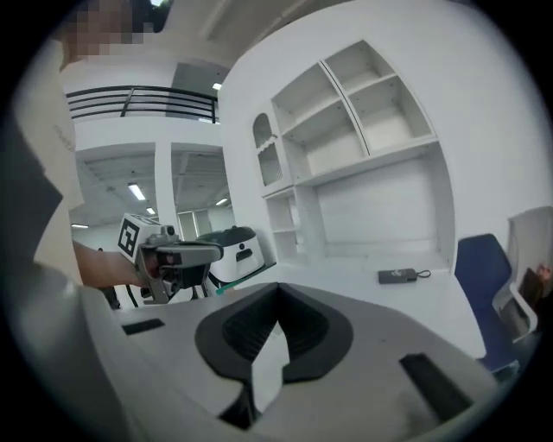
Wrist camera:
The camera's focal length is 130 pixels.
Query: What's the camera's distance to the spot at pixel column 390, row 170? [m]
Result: Roughly 0.551 meters
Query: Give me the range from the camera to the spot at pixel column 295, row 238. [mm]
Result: Roughly 1102 millimeters
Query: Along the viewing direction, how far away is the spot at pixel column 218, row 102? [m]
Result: Roughly 1.881 meters
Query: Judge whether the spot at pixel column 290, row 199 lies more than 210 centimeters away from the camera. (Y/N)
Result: N
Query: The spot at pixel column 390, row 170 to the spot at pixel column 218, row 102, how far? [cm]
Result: Roughly 294.9 centimeters
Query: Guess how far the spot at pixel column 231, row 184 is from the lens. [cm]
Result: Roughly 181.7 centimeters
